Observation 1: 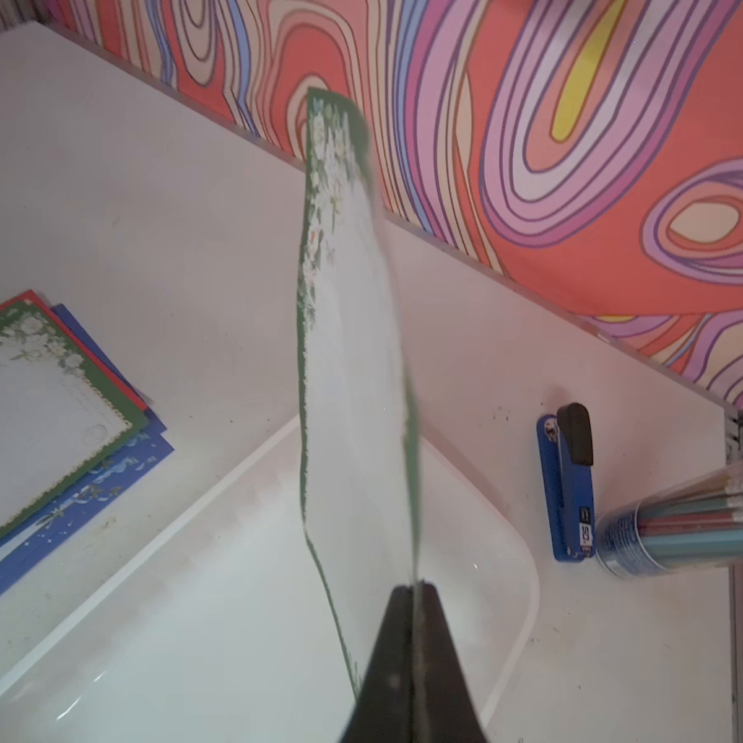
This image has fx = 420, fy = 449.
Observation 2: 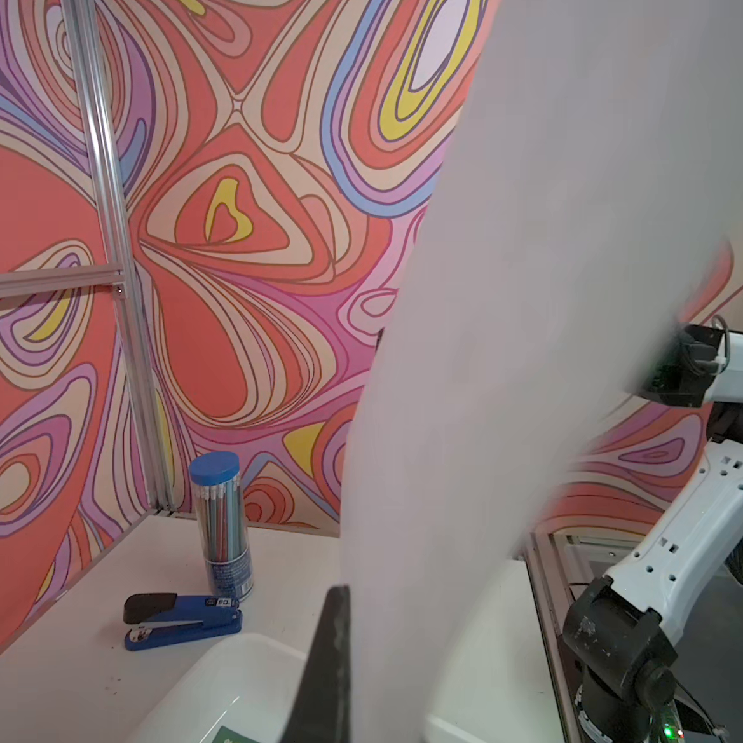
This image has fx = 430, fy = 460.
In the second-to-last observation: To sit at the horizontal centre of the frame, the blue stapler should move left.
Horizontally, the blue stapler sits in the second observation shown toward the left.
